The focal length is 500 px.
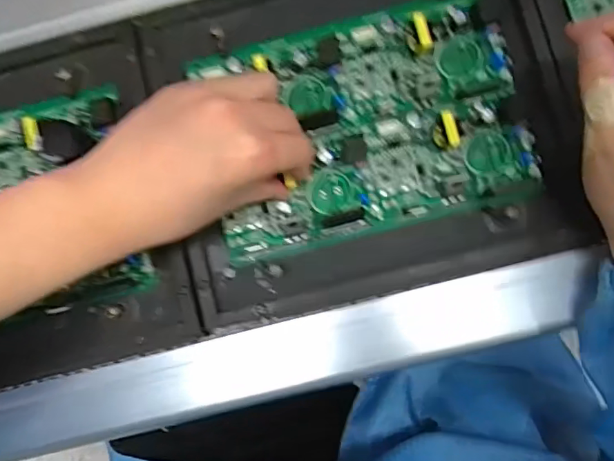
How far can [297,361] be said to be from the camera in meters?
0.683

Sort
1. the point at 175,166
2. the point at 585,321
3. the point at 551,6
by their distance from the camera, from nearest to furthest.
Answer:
the point at 175,166 < the point at 585,321 < the point at 551,6

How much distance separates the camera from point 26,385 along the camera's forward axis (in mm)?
345

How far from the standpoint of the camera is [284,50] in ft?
1.183

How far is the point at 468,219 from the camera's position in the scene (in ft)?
1.104

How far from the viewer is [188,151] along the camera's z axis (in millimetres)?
246

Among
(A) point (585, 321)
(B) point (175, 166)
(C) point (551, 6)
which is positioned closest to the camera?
(B) point (175, 166)

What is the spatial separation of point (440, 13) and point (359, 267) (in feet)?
0.615

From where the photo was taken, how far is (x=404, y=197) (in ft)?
1.140

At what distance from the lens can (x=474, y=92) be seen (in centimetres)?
35.2

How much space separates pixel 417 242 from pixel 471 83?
11.7 cm

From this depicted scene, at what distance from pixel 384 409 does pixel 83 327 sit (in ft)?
0.850

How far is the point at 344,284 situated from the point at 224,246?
87 millimetres

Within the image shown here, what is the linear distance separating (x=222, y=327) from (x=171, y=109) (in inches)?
6.04

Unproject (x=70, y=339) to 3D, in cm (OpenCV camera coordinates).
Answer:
(-16.8, 7.8, 34.9)

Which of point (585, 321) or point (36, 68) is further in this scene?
point (36, 68)

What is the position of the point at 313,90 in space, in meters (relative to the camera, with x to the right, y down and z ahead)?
(0.004, -0.099, 0.357)

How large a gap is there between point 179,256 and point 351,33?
19.7 centimetres

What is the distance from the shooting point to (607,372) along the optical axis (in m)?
0.305

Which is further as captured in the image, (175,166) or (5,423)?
(5,423)

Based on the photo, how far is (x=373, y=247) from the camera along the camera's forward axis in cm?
34.6

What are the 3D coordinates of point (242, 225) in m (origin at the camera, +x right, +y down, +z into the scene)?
(-0.046, -0.003, 0.348)

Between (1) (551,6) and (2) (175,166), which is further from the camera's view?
(1) (551,6)
